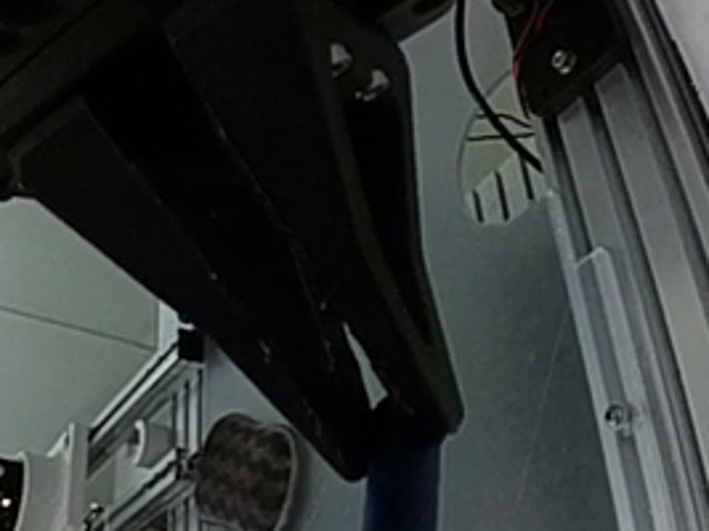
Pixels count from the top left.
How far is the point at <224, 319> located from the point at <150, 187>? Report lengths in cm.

approx. 2.4 cm

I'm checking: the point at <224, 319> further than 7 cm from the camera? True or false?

true

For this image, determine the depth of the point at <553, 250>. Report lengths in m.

approx. 0.468 m

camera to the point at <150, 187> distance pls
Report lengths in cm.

approx. 13.9 cm

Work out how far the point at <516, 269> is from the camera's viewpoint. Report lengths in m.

approx. 0.490 m

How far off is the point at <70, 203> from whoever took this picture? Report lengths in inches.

approx. 5.6 in

